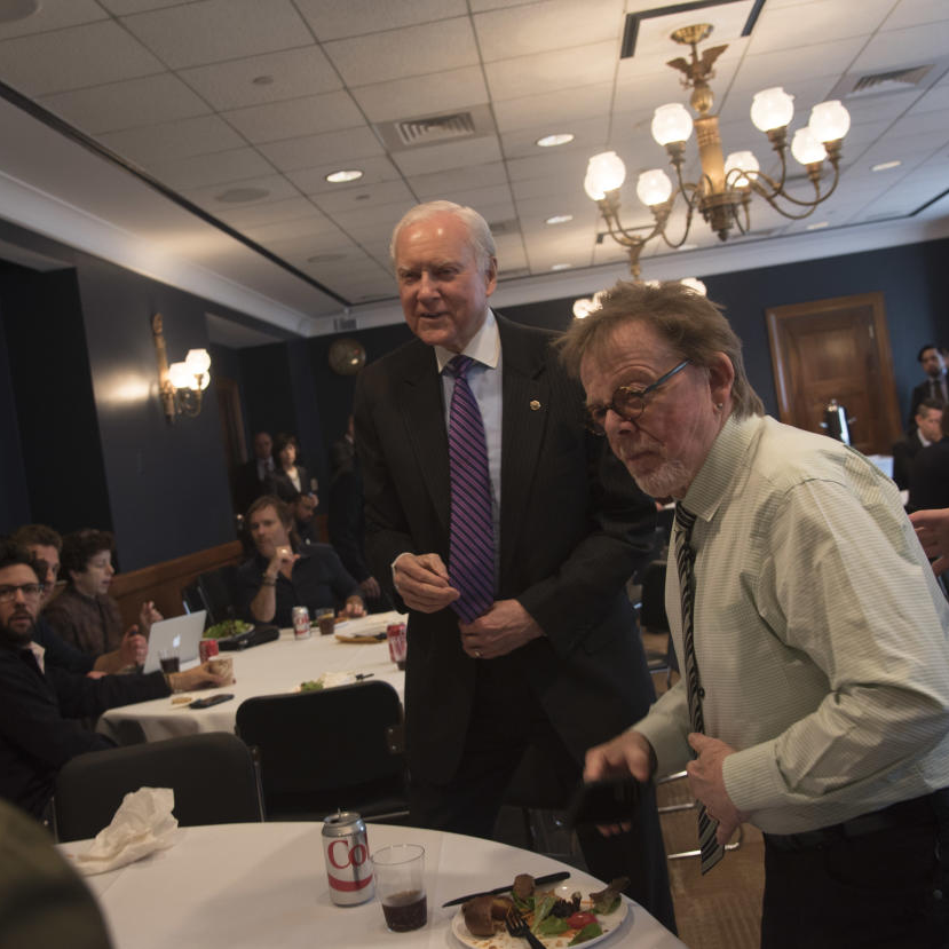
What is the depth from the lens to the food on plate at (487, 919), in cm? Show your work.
Opposite edges: (461, 911), (512, 911)
Physical span across the line of sight ≈ 6.5 cm
Span in the image = 512 - 461 = 51 px
Focal length ≈ 1060 px
Distance = focal length × physical span / span in the image = 1060 × 6.5 / 51 = 135.1 cm
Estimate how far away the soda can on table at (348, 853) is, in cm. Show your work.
Opposite edges: (340, 811), (355, 906)
Physical span across the line of sight ≈ 13.8 cm
Span in the image = √((355 - 340)² + (906 - 811)²) = 96 px
Distance = focal length × physical span / span in the image = 1060 × 13.8 / 96 = 152.4 cm
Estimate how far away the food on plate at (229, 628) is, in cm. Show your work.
Opposite edges: (203, 636), (253, 624)
Physical span across the line of sight ≈ 21.6 cm
Span in the image = √((253 - 203)² + (636 - 624)²) = 51 px
Distance = focal length × physical span / span in the image = 1060 × 21.6 / 51 = 448.9 cm
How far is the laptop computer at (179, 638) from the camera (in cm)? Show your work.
Opposite edges: (147, 638), (202, 638)
Physical span across the line of sight ≈ 19.7 cm
Span in the image = 202 - 147 = 55 px
Distance = focal length × physical span / span in the image = 1060 × 19.7 / 55 = 379.7 cm
